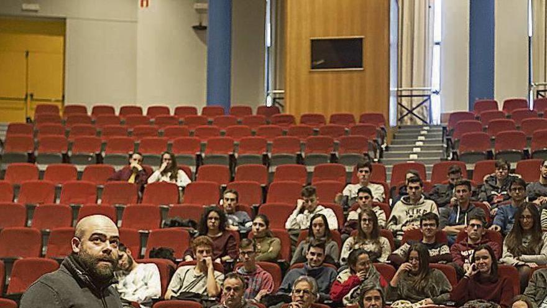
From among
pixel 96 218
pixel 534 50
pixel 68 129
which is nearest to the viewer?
pixel 96 218

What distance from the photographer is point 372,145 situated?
38.1 ft

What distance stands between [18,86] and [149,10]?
10.4 feet

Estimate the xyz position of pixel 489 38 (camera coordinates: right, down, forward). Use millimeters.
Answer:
(3484, -1855, 14523)

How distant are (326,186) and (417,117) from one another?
8.68 meters

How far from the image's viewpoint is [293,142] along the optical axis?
11.6m

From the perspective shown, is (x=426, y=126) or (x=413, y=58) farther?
(x=413, y=58)

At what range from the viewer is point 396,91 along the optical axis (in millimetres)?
15375

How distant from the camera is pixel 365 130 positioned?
12.2 m

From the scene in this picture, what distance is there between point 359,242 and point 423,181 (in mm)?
2185

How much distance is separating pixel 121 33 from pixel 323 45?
5.71 m

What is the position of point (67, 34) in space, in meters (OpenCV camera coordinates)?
(-4.20, -2.43, 18.36)

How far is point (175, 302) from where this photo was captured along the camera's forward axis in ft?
20.4

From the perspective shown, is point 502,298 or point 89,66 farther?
point 89,66

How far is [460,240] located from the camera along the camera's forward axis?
7625mm

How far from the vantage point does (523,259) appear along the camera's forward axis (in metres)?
7.03

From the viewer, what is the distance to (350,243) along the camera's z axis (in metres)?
7.74

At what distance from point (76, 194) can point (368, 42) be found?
6.08 meters

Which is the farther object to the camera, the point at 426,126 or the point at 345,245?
the point at 426,126

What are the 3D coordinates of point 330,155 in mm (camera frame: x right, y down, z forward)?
(717, 23, 11227)

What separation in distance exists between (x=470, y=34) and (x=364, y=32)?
1808 millimetres

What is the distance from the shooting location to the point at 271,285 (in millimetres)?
7137

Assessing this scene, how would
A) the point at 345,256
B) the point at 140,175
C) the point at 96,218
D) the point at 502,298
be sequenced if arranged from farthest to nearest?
the point at 140,175 > the point at 345,256 > the point at 502,298 > the point at 96,218
